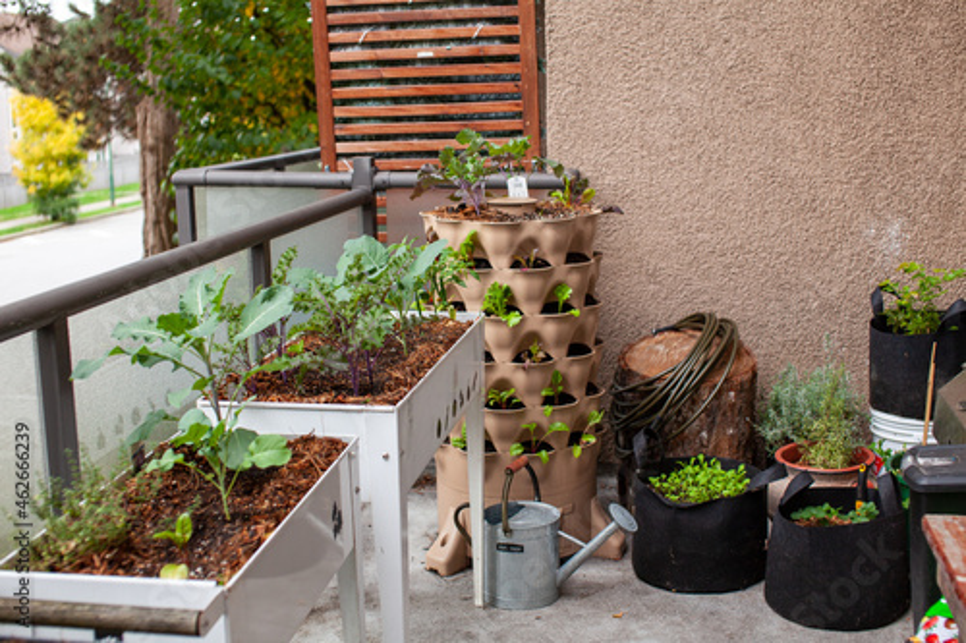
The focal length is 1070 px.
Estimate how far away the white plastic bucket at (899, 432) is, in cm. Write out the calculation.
Endpoints: (869, 427), (936, 441)
Real size ≈ 27.9 cm
Size in the image = √((936 − 869)² + (441 − 427)²) = 68 px
Depth = focal length × real size ÷ size in the image = 1070 × 27.9 ÷ 68 = 439.0 cm
